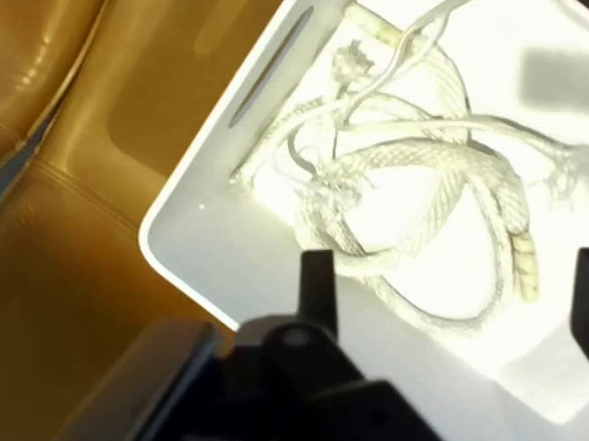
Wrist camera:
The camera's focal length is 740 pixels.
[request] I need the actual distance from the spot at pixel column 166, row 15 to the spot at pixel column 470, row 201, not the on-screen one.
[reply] Approx. 27.8 centimeters.
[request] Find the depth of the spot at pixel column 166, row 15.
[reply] Approx. 57.7 centimeters.
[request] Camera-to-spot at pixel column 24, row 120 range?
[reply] Approx. 61.8 centimeters.
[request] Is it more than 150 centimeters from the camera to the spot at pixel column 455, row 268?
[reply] No.
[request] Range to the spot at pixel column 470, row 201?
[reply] Approx. 58.4 centimeters.
